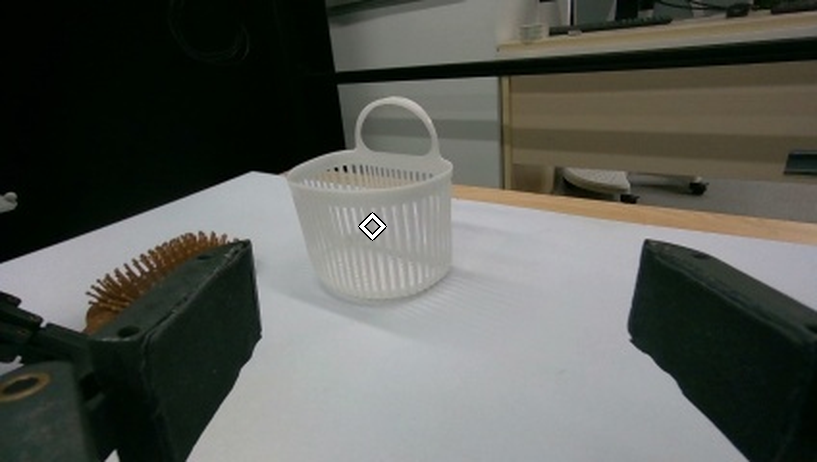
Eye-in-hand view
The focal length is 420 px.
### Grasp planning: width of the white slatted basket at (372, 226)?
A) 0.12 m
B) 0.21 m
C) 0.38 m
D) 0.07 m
A)

